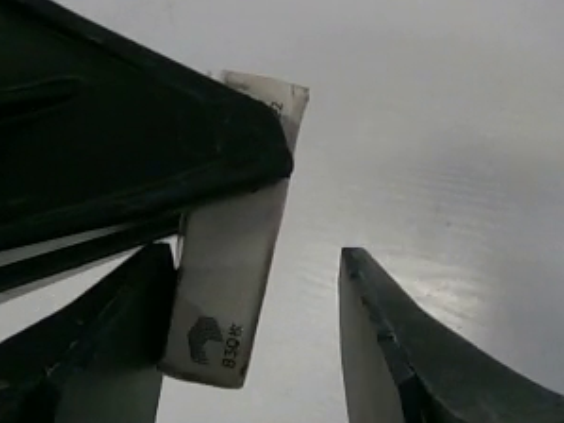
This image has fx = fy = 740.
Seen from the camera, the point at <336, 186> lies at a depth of 14 inches.
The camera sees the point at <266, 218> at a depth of 5 inches.
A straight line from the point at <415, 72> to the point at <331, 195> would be 3 inches long.
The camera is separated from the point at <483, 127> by 13 inches.
